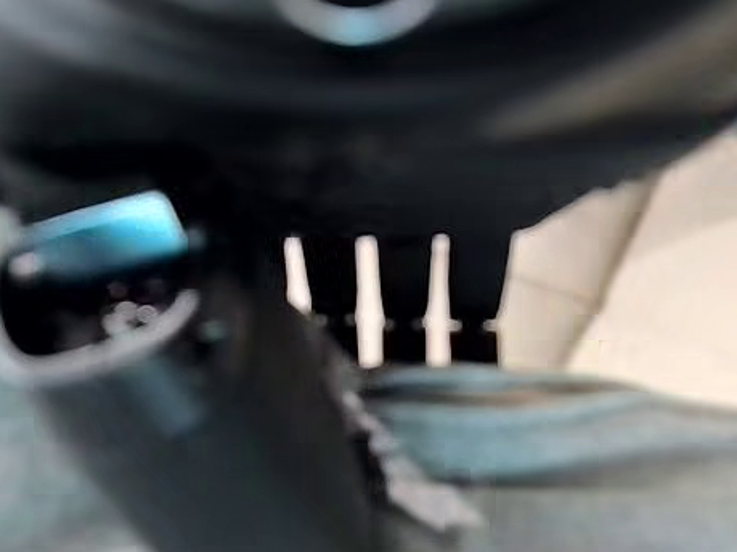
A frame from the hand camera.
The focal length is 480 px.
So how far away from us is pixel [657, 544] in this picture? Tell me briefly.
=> Pixel [657, 544] is at a depth of 92 mm.
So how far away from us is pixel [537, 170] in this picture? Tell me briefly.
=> Pixel [537, 170] is at a depth of 65 mm.
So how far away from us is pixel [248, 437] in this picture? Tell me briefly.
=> Pixel [248, 437] is at a depth of 69 mm.
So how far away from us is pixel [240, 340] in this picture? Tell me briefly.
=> Pixel [240, 340] is at a depth of 65 mm.
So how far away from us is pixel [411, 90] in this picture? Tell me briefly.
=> Pixel [411, 90] is at a depth of 54 mm.
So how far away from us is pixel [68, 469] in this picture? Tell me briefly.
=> Pixel [68, 469] is at a depth of 82 mm.
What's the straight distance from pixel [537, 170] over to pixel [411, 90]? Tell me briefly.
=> The 3D distance between pixel [537, 170] and pixel [411, 90] comes to 21 mm.
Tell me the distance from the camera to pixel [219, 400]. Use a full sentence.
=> The distance from the camera to pixel [219, 400] comes out to 65 mm.
